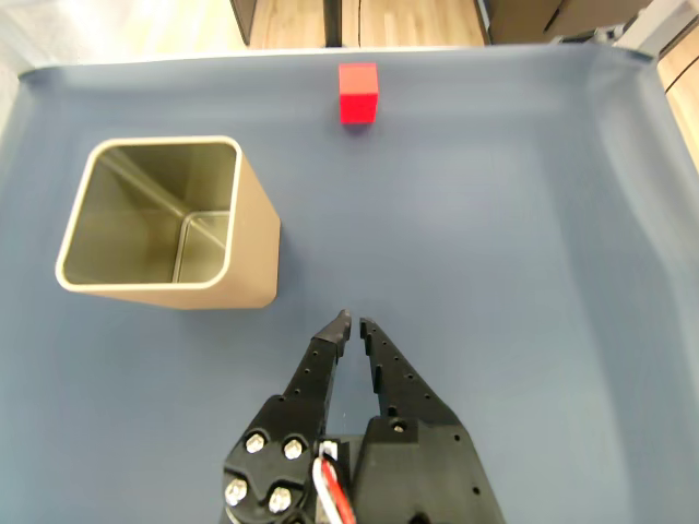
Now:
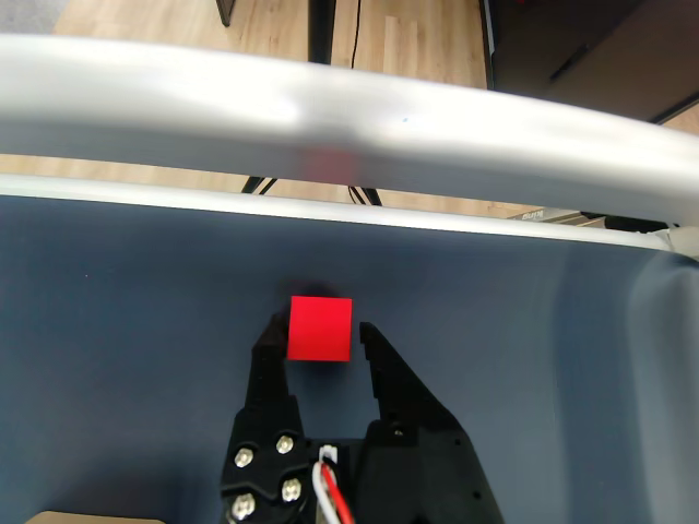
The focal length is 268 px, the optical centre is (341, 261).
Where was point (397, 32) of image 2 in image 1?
[395, 25]
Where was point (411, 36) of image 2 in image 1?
[409, 27]
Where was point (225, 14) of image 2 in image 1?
[245, 35]
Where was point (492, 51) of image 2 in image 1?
[487, 26]
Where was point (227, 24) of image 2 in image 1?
[248, 43]
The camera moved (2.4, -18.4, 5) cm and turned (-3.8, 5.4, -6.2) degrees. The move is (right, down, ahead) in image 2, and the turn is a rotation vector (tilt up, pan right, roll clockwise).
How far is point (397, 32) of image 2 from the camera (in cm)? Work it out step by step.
Match in image 1: (395, 25)
Lens distortion: small
Corrected for the turn = (395, 25) rotated by (3.8, -5.4, 6.2) degrees = (399, 3)
Disparity in y = 3 − 32 = -29 px
Pixels from centre = 3 − 261 = -258 px
Depth = (focal length × move down − pixels from centre × move ahead) ÷ disparity = (268 × (-18.4) − (-258) × 5) ÷ (-29) = (-4931.2 − (-1290)) ÷ (-29) = -3641.2 ÷ (-29) = 125.6 cm
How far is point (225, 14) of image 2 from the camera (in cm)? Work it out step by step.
Match in image 1: (245, 35)
Lens distortion: small
Corrected for the turn = (245, 35) rotated by (3.8, -5.4, 6.2) degrees = (237, -18)
Disparity in y = -18 − 14 = -32 px
Pixels from centre = -18 − 261 = -279 px
Depth = (focal length × move down − pixels from centre × move ahead) ÷ disparity = (268 × (-18.4) − (-279) × 5) ÷ (-32) = (-4931.2 − (-1395)) ÷ (-32) = -3536.2 ÷ (-32) = 110.5 cm
